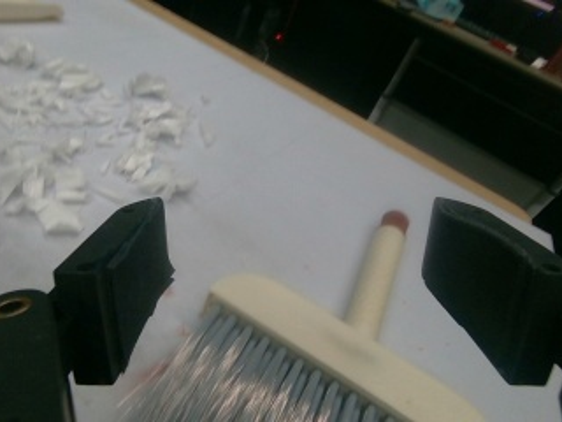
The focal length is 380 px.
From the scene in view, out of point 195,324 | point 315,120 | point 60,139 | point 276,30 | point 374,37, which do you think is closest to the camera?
point 195,324

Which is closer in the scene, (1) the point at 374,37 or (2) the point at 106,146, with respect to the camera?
(2) the point at 106,146

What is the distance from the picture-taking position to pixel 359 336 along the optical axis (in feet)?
0.685

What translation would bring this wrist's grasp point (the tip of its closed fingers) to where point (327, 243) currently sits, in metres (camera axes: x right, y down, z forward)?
(0.029, 0.015, 0.162)

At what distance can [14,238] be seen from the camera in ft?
0.609

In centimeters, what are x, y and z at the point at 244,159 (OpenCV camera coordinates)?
(-3.0, -4.3, 31.3)

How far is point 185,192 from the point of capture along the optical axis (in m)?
0.257

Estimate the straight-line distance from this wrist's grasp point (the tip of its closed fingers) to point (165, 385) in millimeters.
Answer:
103

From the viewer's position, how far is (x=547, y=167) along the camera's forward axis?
1.573 meters

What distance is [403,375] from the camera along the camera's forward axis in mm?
199

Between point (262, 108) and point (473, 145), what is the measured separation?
1.502 metres

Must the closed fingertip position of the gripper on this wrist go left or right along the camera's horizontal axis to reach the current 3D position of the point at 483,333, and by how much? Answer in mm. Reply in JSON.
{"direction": "right", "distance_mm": 39}

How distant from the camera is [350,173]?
36.5 centimetres

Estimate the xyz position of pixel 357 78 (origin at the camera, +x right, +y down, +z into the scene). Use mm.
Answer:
(340, -593, 1719)

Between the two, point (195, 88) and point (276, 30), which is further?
point (276, 30)

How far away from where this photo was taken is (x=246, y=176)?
0.974 feet

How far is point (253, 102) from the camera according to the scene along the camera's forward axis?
397mm

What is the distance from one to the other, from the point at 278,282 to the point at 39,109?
20.8 cm

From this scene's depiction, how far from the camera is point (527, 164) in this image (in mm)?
1593

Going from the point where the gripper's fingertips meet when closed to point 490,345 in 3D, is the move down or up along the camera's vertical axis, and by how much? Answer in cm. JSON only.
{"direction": "down", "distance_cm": 2.0}

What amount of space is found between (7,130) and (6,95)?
41 millimetres

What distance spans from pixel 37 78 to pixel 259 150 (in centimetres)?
18.3

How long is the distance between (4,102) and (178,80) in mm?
157

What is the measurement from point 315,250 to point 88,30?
326 mm

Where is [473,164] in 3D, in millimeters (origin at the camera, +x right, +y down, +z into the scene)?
(823, -200, 1663)

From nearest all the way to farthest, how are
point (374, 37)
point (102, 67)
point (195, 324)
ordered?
point (195, 324) < point (102, 67) < point (374, 37)

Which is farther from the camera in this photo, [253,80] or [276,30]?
[276,30]
